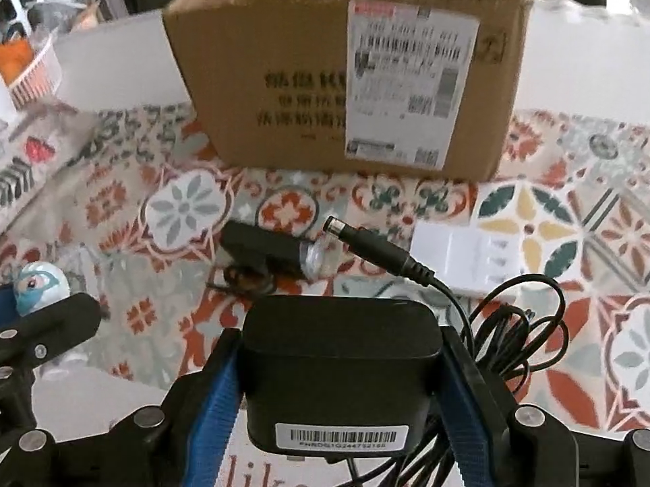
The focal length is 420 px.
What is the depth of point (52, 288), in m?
0.143
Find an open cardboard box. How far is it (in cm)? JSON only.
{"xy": [352, 90], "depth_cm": 26.5}
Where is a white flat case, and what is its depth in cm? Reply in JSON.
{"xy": [467, 255], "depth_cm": 26.3}
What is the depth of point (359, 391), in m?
0.099
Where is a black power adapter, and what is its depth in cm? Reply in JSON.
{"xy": [339, 373], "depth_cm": 9.9}
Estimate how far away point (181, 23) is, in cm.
23.9
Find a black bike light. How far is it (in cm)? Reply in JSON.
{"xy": [272, 255], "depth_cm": 27.0}
